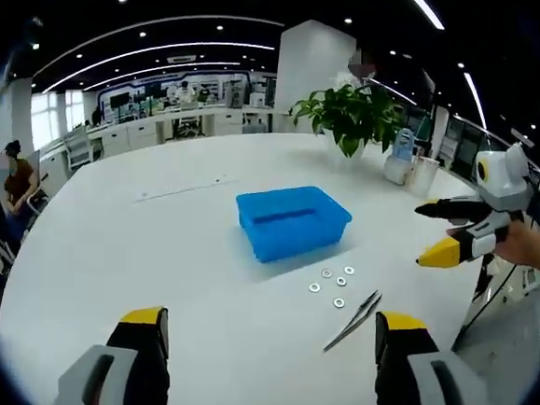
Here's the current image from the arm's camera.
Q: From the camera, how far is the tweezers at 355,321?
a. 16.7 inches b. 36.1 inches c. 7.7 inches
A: c
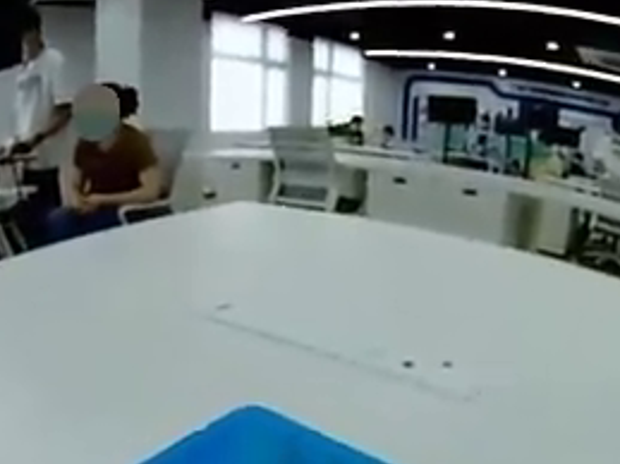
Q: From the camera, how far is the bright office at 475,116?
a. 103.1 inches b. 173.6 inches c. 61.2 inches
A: b
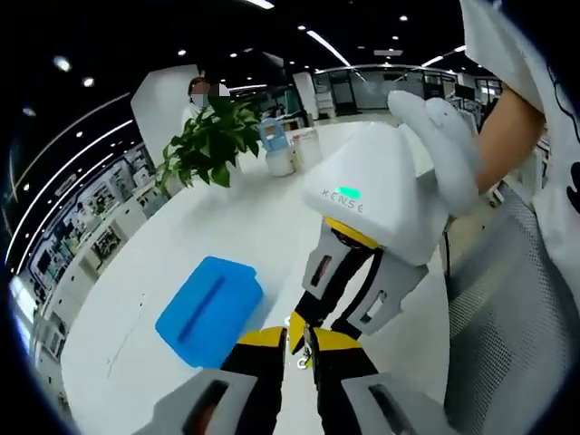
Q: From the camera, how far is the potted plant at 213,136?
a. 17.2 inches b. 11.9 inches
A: a
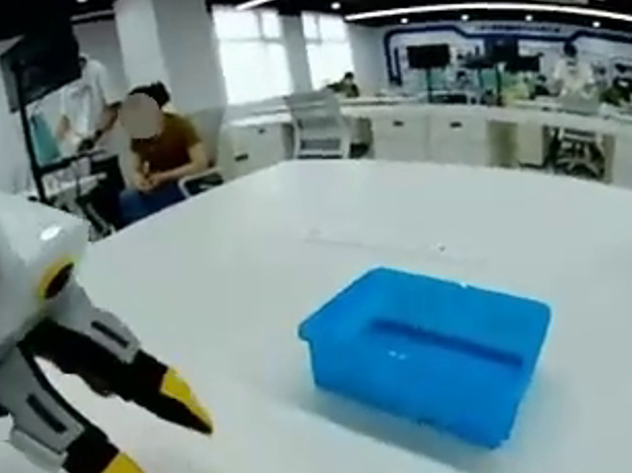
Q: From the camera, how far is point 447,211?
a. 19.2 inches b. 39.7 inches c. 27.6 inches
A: c
